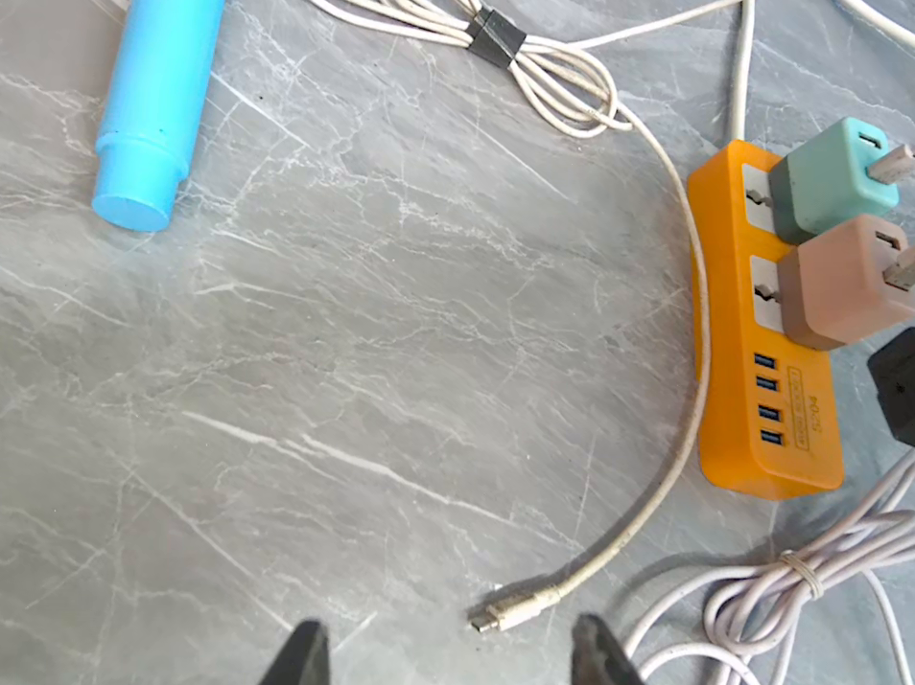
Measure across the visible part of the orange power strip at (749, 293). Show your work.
Actual size ≈ 16.0 cm
Edge pixels: (730, 143), (776, 498)
Apparent size = √((776 − 730)² + (498 − 143)²) = 358 px
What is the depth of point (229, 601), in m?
0.204
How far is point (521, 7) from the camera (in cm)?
35.3
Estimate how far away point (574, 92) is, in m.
0.344
